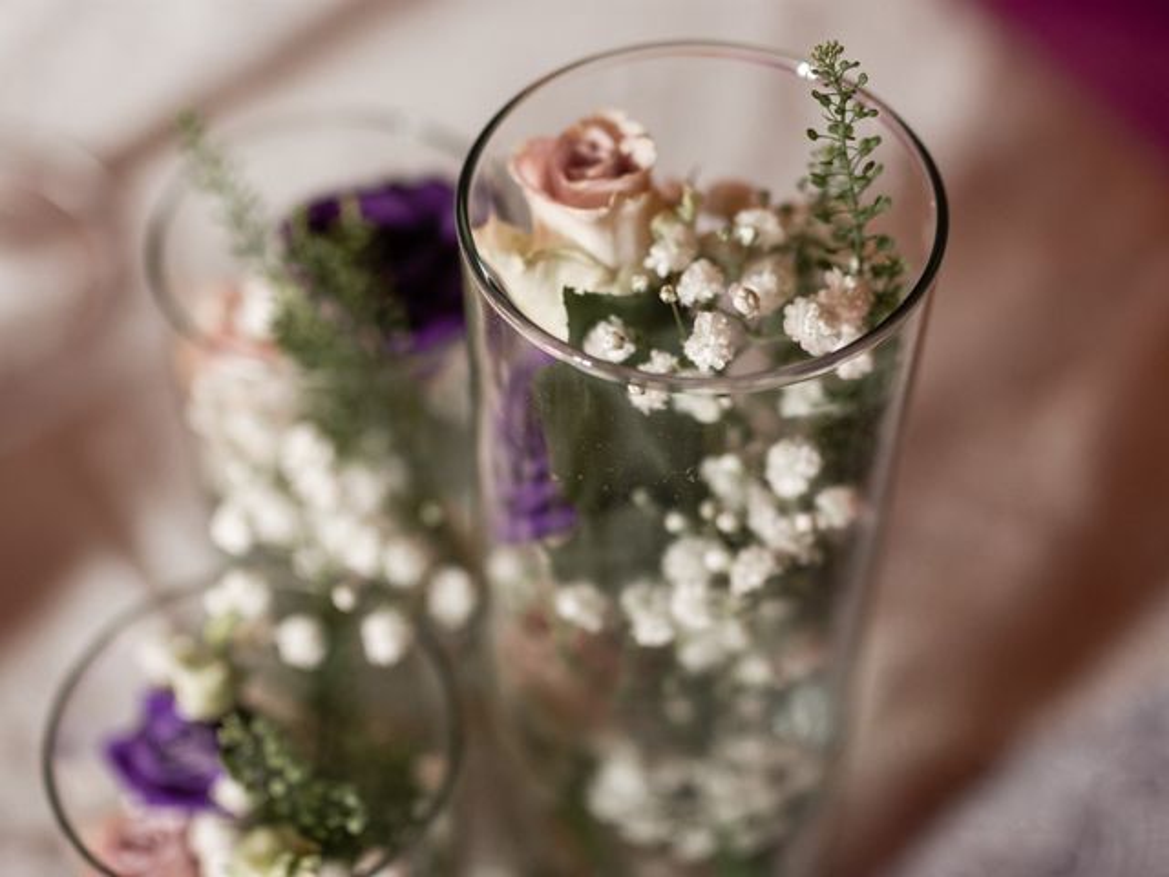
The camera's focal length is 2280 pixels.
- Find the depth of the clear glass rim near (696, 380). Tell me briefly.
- Depth: 39.6cm.
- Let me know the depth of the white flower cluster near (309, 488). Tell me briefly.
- Around 50.6cm.
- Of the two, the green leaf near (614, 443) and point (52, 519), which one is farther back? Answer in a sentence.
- Point (52, 519) is farther.
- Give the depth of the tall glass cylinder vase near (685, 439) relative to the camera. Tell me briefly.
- Depth: 41.6cm.
